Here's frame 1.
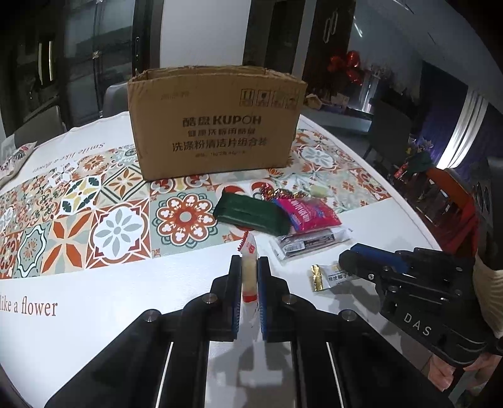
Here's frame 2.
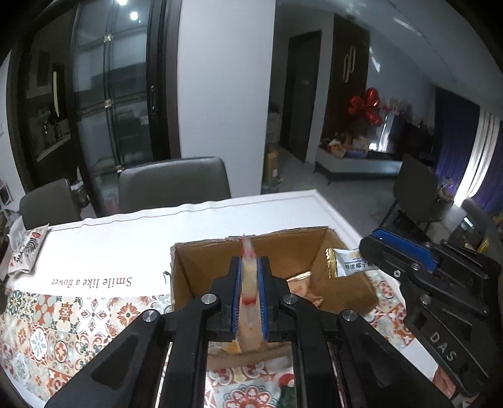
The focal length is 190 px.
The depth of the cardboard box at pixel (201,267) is 10.5 inches.
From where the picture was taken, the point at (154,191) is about 21.9 inches away.
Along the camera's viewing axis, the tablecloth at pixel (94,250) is 15.0 inches out.
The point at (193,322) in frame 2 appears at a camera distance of 2.7 inches.
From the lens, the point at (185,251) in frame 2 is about 9.5 inches away.
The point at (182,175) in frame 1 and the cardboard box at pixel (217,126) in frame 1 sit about 3.6 inches from each other.
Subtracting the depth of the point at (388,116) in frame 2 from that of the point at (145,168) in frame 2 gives -65.3 inches.
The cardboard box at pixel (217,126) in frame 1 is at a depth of 8.9 inches.
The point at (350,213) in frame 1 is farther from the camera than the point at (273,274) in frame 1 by 3.1 inches.
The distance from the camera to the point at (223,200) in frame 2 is 24.5 inches.
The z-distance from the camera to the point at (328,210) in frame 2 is 22.8 inches.
